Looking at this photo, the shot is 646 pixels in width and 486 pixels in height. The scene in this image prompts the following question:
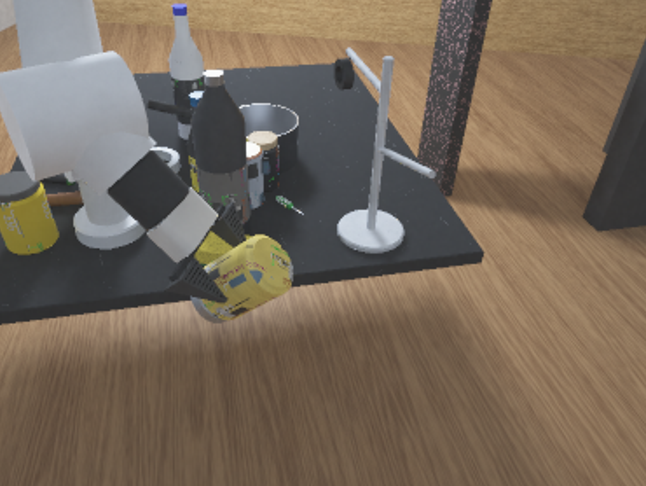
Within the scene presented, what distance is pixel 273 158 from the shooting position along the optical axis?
1104mm

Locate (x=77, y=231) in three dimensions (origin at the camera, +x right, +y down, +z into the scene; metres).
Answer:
(-0.441, -0.020, 0.981)

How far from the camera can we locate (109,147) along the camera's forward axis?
499mm

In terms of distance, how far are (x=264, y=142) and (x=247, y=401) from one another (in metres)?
0.786

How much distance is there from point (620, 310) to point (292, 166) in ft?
4.282

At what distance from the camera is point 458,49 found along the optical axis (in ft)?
6.669

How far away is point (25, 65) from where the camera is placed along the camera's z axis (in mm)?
507

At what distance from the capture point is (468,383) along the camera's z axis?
1.603m

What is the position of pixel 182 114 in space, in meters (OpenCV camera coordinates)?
(-0.312, -0.284, 1.206)

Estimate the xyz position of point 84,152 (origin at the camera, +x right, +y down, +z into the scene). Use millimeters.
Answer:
(-218, -82, 497)

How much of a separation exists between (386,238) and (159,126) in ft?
2.291

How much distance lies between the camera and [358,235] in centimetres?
102.4

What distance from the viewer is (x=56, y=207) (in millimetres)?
1087

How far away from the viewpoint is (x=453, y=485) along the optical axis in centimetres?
136.2

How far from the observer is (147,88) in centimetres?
155.7
